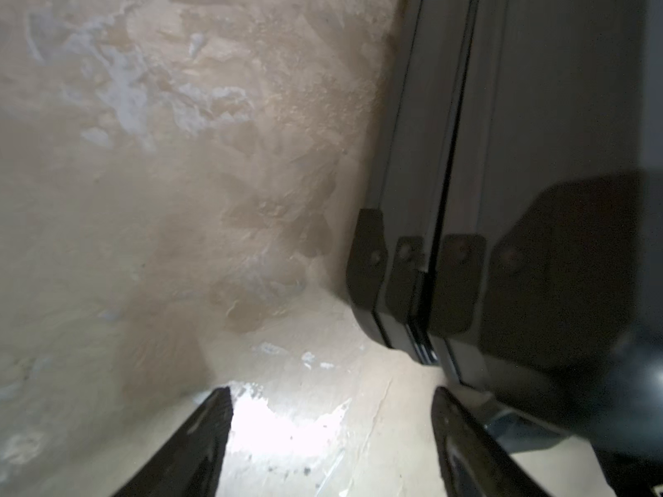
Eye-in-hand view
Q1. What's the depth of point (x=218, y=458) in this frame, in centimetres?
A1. 8.6 centimetres.

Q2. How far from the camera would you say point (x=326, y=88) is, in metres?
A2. 0.124 metres.

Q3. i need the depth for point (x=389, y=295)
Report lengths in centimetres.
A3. 9.5 centimetres.

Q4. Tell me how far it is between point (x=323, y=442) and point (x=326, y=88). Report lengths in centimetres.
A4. 15.0 centimetres.

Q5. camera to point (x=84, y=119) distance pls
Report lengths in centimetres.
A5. 8.5 centimetres.

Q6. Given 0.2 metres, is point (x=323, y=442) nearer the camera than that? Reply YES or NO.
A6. YES.

